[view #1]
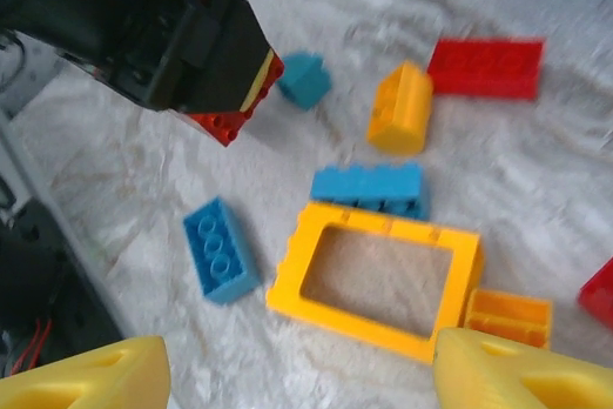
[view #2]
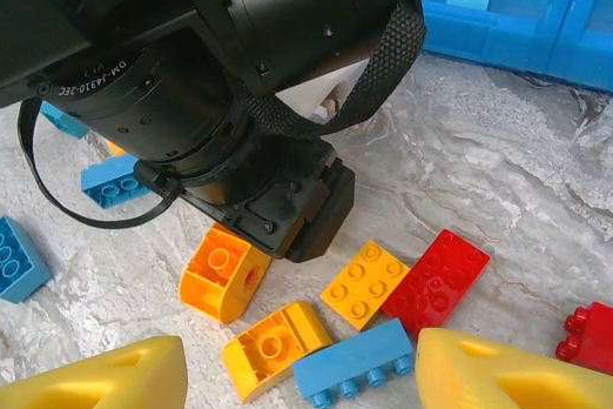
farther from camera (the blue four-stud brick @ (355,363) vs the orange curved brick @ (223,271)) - the orange curved brick
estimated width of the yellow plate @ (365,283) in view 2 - 1.2 inches
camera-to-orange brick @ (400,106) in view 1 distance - 10.6 inches
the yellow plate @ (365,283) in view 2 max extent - 1.9 inches
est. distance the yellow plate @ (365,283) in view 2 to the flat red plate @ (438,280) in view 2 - 1.7 inches
